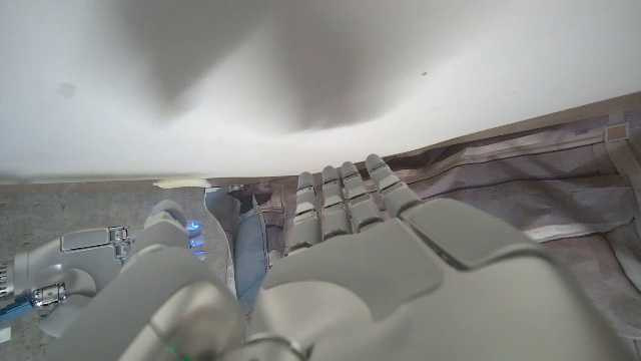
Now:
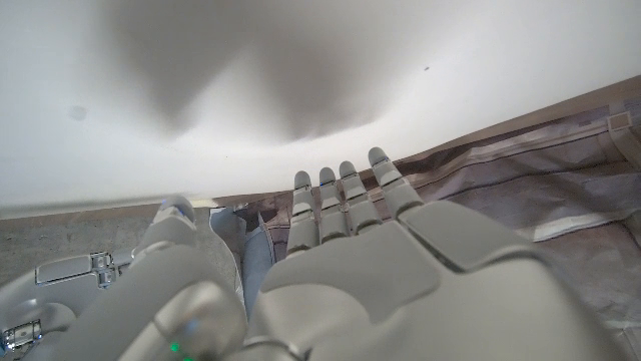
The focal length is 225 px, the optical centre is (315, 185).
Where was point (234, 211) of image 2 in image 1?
[229, 191]
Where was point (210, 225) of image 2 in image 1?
[205, 203]
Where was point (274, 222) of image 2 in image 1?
[268, 205]
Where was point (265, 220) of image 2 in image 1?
[259, 203]
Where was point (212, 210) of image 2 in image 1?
[207, 189]
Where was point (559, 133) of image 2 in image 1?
[554, 140]
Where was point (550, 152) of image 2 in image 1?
[543, 159]
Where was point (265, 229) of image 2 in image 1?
[259, 211]
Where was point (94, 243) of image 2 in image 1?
[88, 213]
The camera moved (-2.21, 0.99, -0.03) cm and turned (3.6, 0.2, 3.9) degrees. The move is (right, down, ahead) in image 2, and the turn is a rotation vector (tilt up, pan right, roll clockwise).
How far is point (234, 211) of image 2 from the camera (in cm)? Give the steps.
Match in image 1: (229, 191)
Lens distortion: small
Corrected for the turn = (229, 191) rotated by (-3.6, -0.2, -3.9) degrees = (229, 211)
Disparity in x = 229 − 234 = -5 px, too small to triangulate
Estimated depth ≈ 107.5 cm
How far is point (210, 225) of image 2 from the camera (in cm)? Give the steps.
Match in image 1: (205, 203)
Lens distortion: small
Corrected for the turn = (205, 203) rotated by (-3.6, -0.2, -3.9) degrees = (205, 225)
Disparity in x = 205 − 210 = -5 px, too small to triangulate
Estimated depth ≈ 97.0 cm
